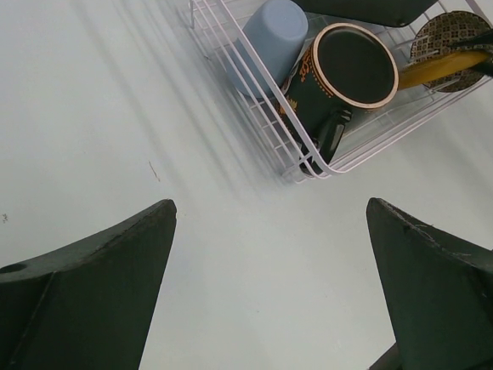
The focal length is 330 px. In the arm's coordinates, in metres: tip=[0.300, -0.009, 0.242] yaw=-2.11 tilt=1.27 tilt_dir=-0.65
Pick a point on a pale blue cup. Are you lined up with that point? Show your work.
Pale blue cup: pixel (275, 30)
Where the gripper would land, going straight down: (202, 259)
Offset right in the picture ≈ 0.038 m
Offset up in the picture ≈ 0.203 m
Picture right, in the arm's axes = (cos(yaw), sin(yaw)) = (cos(-2.11), sin(-2.11)) = (-0.513, -0.858)
Picture up, in the arm's axes = (-sin(yaw), cos(yaw)) = (0.858, -0.513)
Move = offset right × picture right + offset up × picture up = 0.038 × (-0.513, -0.858) + 0.203 × (0.858, -0.513) = (0.155, -0.137) m
Goal = tip + move = (0.300, -0.009) + (0.155, -0.137) = (0.455, -0.146) m
Length of the move = √(0.155² + (-0.137)²) = 0.207 m
Lined up (within 0.02 m)? 0.207 ≥ 0.02, so no
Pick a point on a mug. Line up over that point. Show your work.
Mug: pixel (345, 71)
Where the gripper would land, going straight down: (202, 259)
Offset right in the picture ≈ 0.113 m
Offset up in the picture ≈ 0.175 m
Picture right, in the arm's axes = (cos(yaw), sin(yaw)) = (cos(-2.11), sin(-2.11)) = (-0.513, -0.858)
Picture up, in the arm's axes = (-sin(yaw), cos(yaw)) = (0.858, -0.513)
Move = offset right × picture right + offset up × picture up = 0.113 × (-0.513, -0.858) + 0.175 × (0.858, -0.513) = (0.092, -0.187) m
Goal = tip + move = (0.300, -0.009) + (0.092, -0.187) = (0.392, -0.196) m
Length of the move = √(0.092² + (-0.187)²) = 0.208 m
Lined up to begin with (within 0.02 m)? 0.208 ≥ 0.02, so no
